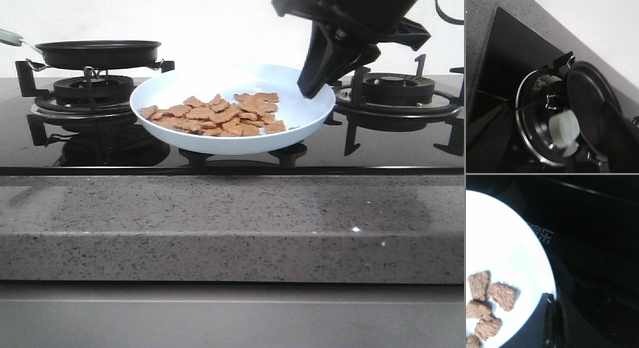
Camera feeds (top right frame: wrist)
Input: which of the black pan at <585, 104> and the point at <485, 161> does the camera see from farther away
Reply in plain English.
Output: When the black pan at <585, 104> and the point at <485, 161> are compared by camera distance, the farther is the black pan at <585, 104>.
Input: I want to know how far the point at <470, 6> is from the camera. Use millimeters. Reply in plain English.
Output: The point at <470, 6> appears at a camera distance of 291mm.
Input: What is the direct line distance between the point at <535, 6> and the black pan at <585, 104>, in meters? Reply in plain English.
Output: The distance of the point at <535, 6> from the black pan at <585, 104> is about 0.273m.
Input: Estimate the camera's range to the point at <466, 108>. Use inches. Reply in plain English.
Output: In this image, the depth of the point at <466, 108> is roughly 9.2in.
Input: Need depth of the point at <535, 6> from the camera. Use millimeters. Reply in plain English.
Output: The point at <535, 6> sits 427mm from the camera.
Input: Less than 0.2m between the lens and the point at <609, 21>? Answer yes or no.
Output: No
